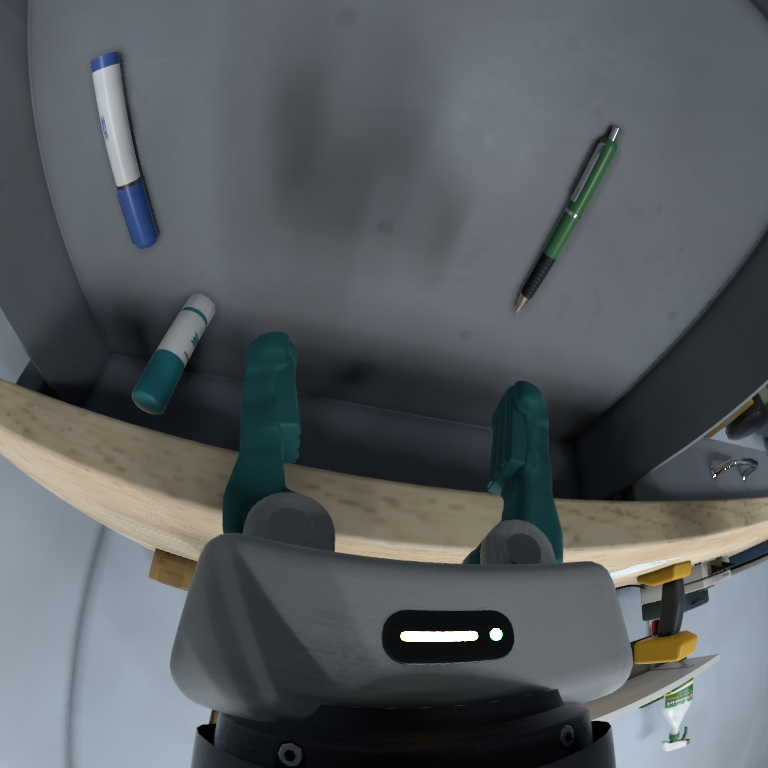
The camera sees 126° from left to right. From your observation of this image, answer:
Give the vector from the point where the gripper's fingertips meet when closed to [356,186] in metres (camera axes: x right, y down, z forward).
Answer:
(-0.021, -0.107, 0.048)

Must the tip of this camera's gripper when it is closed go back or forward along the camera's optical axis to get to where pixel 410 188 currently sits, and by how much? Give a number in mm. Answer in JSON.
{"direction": "forward", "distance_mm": 47}

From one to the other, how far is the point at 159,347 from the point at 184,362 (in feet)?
0.07

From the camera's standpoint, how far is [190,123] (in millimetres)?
136

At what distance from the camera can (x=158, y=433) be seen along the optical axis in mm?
169

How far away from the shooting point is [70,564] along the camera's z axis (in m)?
0.46

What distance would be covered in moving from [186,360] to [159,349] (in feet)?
0.07

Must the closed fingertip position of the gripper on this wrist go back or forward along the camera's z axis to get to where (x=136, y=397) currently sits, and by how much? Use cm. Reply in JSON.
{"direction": "forward", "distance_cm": 5.8}

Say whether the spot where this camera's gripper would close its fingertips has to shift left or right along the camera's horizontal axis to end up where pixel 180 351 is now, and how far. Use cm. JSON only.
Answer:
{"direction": "left", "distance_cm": 14.3}

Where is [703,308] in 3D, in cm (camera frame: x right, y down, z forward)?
(26.0, -6.1, 19.6)

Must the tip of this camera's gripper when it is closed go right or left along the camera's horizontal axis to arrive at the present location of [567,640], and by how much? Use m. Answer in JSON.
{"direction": "right", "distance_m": 0.022}

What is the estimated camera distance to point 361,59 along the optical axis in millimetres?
114

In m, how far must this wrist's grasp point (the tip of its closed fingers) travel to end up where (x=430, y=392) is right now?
0.19

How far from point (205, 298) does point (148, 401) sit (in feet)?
0.31

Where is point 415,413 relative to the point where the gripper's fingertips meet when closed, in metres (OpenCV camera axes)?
(0.025, 0.030, 0.218)

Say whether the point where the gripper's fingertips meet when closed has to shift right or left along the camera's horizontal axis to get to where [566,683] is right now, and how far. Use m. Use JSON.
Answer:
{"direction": "right", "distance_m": 0.020}

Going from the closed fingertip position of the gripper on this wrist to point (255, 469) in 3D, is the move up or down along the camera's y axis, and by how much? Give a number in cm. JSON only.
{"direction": "down", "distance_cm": 2.0}

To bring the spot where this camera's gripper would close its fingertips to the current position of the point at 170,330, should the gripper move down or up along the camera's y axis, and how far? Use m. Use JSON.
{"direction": "up", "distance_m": 0.036}

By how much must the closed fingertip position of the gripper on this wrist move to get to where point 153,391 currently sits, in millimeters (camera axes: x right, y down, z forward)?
(-148, 6, 60)

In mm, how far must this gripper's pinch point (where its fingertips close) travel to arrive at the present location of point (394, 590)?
86
